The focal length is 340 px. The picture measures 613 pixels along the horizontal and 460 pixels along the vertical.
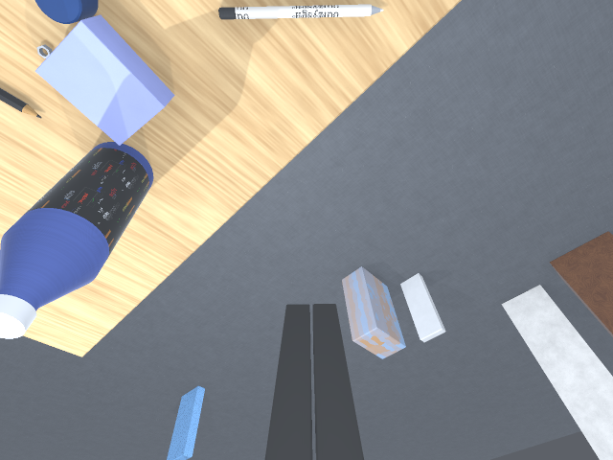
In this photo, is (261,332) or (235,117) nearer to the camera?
(235,117)

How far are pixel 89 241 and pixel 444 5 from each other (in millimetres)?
360

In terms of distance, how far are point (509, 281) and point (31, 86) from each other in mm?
2045

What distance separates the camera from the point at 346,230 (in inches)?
60.56

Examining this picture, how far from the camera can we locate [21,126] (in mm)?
346

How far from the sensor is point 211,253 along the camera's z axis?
1586 millimetres

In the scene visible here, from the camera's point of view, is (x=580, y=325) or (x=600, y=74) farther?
(x=580, y=325)

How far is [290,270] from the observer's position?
1.681 meters

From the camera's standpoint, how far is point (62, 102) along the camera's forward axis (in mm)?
333

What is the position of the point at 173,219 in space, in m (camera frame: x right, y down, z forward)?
(-0.168, -0.013, 0.427)

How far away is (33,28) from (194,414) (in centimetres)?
238.5

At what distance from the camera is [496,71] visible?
1.141m

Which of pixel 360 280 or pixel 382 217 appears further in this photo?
pixel 360 280

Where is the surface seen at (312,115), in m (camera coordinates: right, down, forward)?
(0.007, -0.120, 0.353)

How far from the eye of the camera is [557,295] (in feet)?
6.239

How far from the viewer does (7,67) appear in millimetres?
312

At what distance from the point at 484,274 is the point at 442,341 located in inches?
23.73
